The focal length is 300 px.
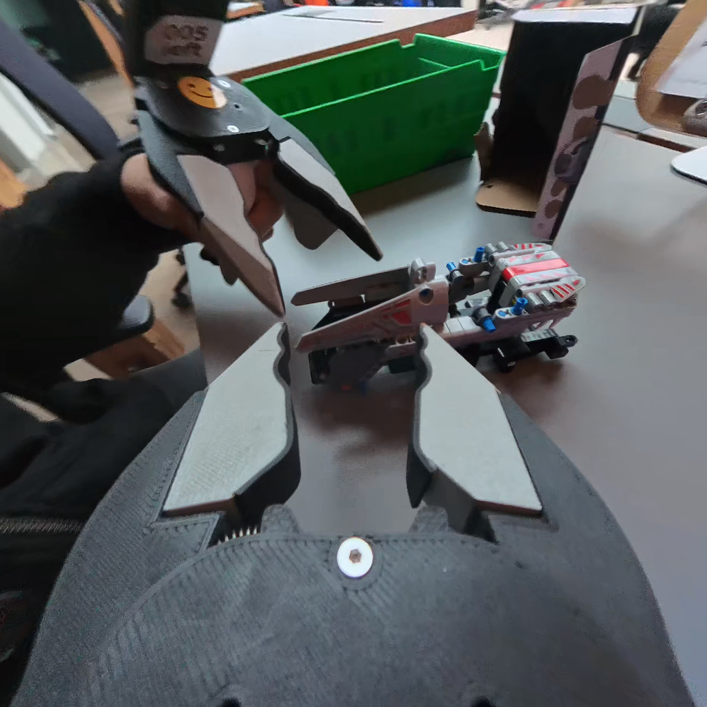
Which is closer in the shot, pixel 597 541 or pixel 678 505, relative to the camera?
pixel 597 541

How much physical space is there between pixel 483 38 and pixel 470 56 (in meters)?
4.782

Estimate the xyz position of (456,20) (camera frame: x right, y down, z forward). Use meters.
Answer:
(0.232, -0.752, 0.670)

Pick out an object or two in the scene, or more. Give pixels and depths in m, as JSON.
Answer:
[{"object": "upright cardboard box", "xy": [555, 115], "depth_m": 0.306}, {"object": "green bin", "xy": [382, 115], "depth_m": 0.333}]

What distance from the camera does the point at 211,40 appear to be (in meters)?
0.170

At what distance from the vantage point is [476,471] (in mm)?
68

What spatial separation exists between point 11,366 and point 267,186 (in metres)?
0.272

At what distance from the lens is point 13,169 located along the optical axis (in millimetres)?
3061

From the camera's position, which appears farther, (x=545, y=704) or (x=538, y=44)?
(x=538, y=44)

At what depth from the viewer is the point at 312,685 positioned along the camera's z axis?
0.038 m

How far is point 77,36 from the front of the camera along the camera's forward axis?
13.875ft

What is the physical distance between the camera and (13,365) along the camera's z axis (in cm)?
25.8

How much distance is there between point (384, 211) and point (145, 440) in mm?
342

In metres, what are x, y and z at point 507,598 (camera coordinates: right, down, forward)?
(0.024, 0.037, 0.045)

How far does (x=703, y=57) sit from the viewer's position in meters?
0.253

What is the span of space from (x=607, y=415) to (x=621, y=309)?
0.100m

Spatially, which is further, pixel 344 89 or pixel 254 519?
pixel 344 89

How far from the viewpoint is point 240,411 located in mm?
84
